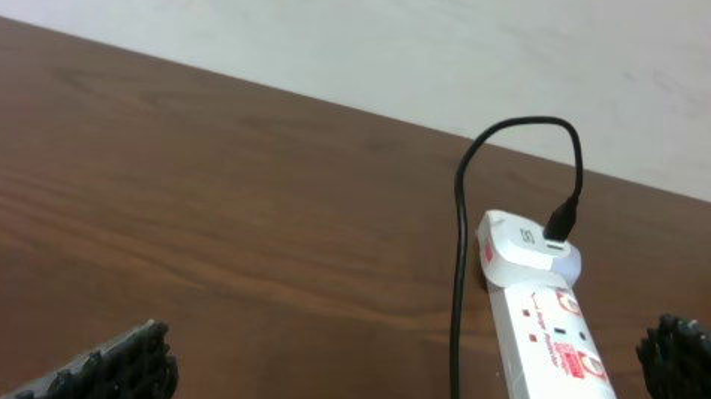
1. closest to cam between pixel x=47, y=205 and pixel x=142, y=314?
Depth-wise, of pixel x=47, y=205 and pixel x=142, y=314, the nearer is pixel x=142, y=314.
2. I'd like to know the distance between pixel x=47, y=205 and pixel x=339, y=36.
Taking depth into account, pixel x=47, y=205 and pixel x=339, y=36 are 0.353 meters apart.
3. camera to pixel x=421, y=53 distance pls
The range from the camera to pixel x=421, y=53 is 0.572 meters.
